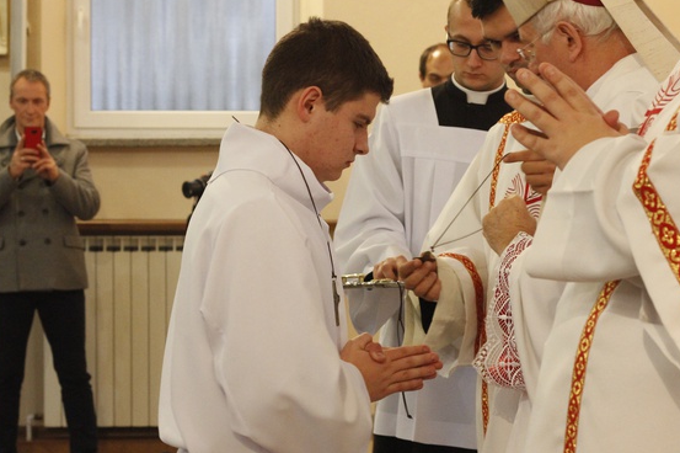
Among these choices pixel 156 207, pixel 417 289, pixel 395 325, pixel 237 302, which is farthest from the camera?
pixel 156 207

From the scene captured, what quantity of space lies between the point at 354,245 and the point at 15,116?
267 centimetres

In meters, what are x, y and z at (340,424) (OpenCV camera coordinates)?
(0.00, 0.33, 1.95)

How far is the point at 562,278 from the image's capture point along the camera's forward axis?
5.49ft

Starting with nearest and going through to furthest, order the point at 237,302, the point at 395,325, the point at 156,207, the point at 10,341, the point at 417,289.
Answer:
the point at 237,302 → the point at 417,289 → the point at 395,325 → the point at 10,341 → the point at 156,207

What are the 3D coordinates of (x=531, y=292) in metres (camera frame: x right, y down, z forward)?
(0.32, 0.11, 1.99)

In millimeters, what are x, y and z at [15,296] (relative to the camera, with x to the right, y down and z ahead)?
(-1450, 310, 5248)

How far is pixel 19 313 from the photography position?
5.25m

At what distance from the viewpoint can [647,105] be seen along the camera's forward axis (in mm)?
2087

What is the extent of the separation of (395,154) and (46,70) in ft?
10.3

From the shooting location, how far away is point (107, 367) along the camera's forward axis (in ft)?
19.6

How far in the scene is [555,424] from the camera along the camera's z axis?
69.4 inches

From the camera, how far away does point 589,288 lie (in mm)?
1804

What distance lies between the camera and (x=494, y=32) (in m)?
2.94

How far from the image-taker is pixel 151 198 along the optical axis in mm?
6227

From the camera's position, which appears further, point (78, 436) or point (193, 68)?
point (193, 68)

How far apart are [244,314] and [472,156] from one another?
1.65 metres

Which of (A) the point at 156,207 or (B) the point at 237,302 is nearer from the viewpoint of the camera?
(B) the point at 237,302

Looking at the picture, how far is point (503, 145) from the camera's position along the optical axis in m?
2.74

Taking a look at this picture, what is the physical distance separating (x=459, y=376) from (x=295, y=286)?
1182 mm

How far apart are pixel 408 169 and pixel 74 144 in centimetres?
248

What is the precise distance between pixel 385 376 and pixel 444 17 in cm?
379
